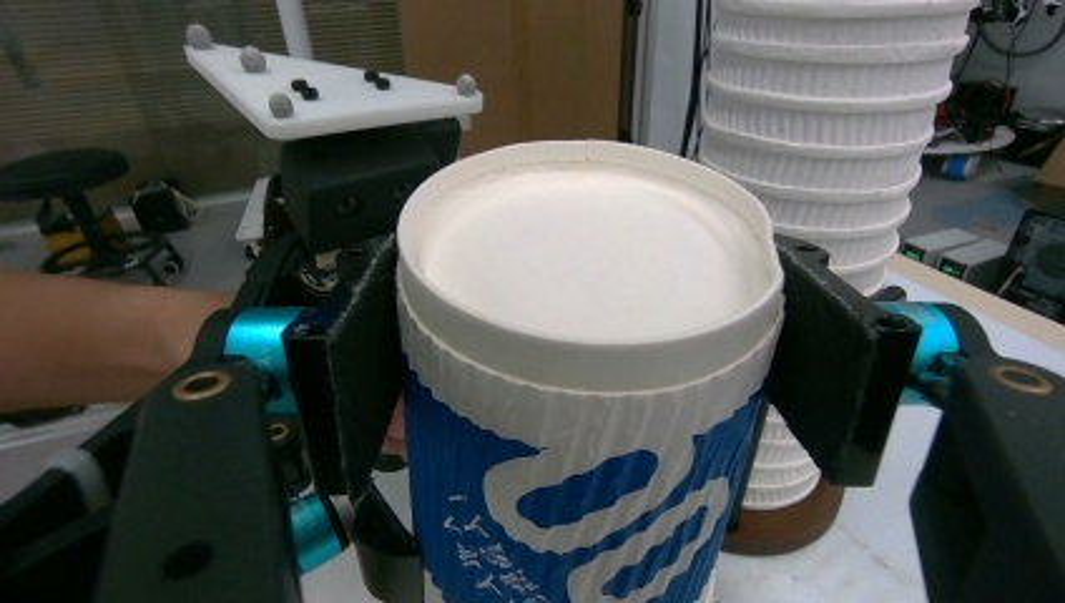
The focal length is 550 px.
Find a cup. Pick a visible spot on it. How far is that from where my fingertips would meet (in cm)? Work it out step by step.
Where the fingertips would meet: pixel (575, 332), depth ≈ 11.2 cm
Cup: pixel (589, 277), depth ≈ 8.0 cm
Forward = object depth - fingertip depth = 8.0 - 11.2 = -3.2 cm
Right of the fingertips ≈ -0.1 cm
Down from the fingertips ≈ -1.0 cm
Distance = √(forward² + right² + down²) = √((-3.2)² + (-0.1)² + (-1.0)²) = 3.4 cm
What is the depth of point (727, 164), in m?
0.196
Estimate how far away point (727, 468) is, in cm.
8.6
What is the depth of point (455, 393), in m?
0.074
